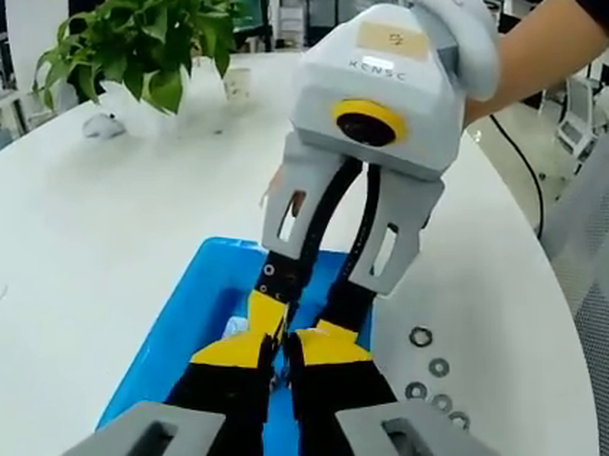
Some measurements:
[request] Is pixel (483, 181) further away from the camera than pixel (534, 263)? Reply YES or NO.
[reply] YES.
[request] Camera-to-pixel (360, 62) range?
[reply] Close to 3.3 in.
[request] So is pixel (504, 122) further from the camera than 50 in, would you say? Reply YES or NO.
[reply] YES.
[request] Along the viewing direction, how far away is pixel (432, 187)?
[reply] Maybe 5.5 in.
[request] How do pixel (432, 55) and pixel (373, 263) compare, which is closer to the camera?
[reply] Looks like pixel (432, 55).
[request] what is distance between pixel (360, 62) and pixel (483, 181)
[reply] About 15.6 in, straight-line.
[request] How distant is pixel (373, 263) from pixel (504, 122)?
[reply] Looks like 155.0 in.
